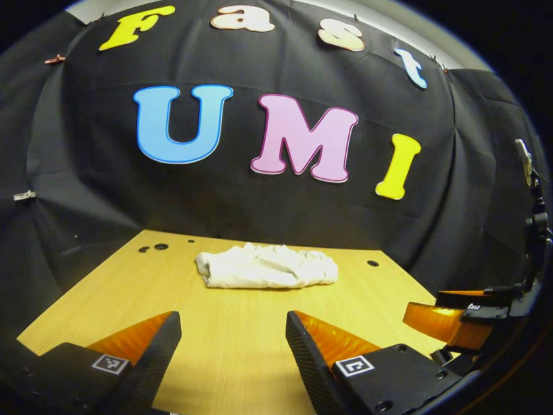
Q: please estimate depth for the pale wood-grain desk near column 224, row 363
A: 264 millimeters
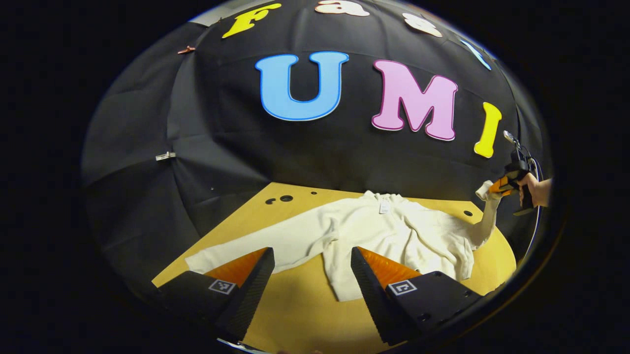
Q: please estimate depth for pixel column 248, row 242
A: 383 millimeters
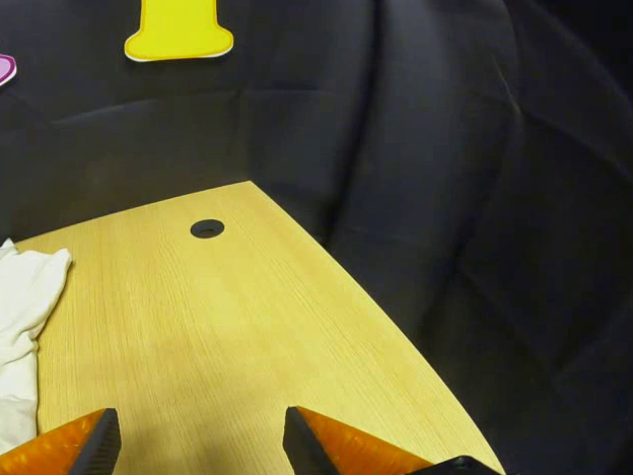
Q: please estimate depth for the wooden table near column 209, row 338
A: 327 millimeters
